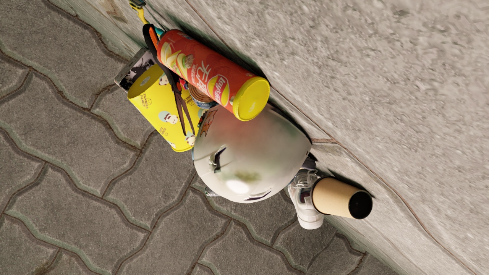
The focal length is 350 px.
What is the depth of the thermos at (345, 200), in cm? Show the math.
Opposite edges: (311, 193), (372, 202)
True size across the line of sight ≈ 13.7 cm
Size in pixels = √((372 - 311)² + (202 - 193)²) = 62 px
Depth = focal length × true size / size in pixels = 350 × 13.7 / 62 = 77.3 cm
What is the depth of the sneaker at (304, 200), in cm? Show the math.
Opposite edges: (301, 168), (308, 229)
True size across the line of sight ≈ 16.5 cm
Size in pixels = √((308 - 301)² + (229 - 168)²) = 61 px
Depth = focal length × true size / size in pixels = 350 × 16.5 / 61 = 94.7 cm
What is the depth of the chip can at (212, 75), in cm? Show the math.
Opposite edges: (156, 45), (264, 107)
True size across the line of sight ≈ 20.4 cm
Size in pixels = √((264 - 156)² + (107 - 45)²) = 125 px
Depth = focal length × true size / size in pixels = 350 × 20.4 / 125 = 57.1 cm
